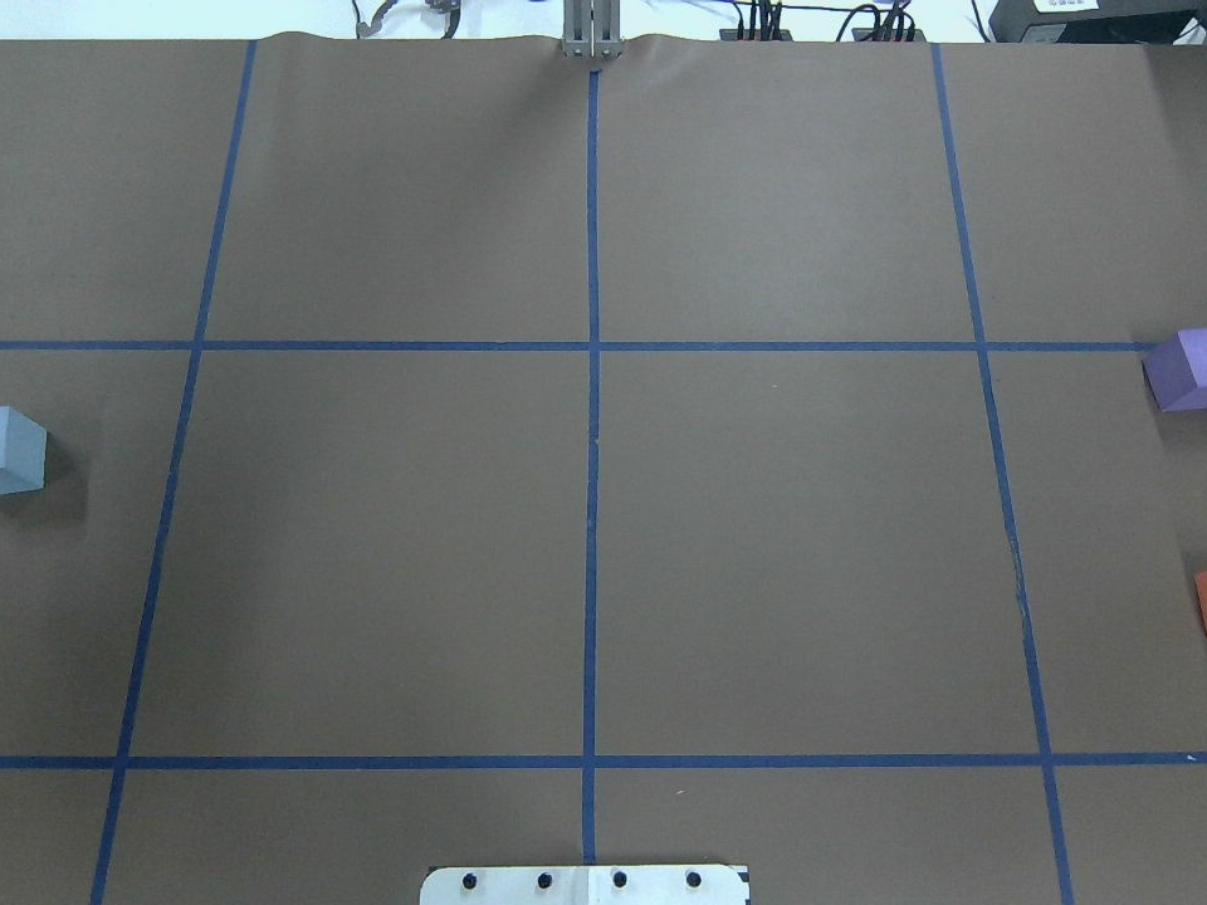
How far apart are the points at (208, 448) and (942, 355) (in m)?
0.738
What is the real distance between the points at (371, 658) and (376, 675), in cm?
1.6
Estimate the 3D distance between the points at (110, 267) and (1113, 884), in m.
1.116
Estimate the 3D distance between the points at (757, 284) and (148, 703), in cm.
70.3
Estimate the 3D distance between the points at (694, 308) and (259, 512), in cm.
47.6
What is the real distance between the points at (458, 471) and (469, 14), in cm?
70.5
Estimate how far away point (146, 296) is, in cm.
91.6
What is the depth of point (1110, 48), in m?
1.044
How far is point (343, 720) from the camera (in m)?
0.767
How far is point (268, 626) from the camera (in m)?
0.793
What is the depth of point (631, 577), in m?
0.818
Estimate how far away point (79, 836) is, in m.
0.733
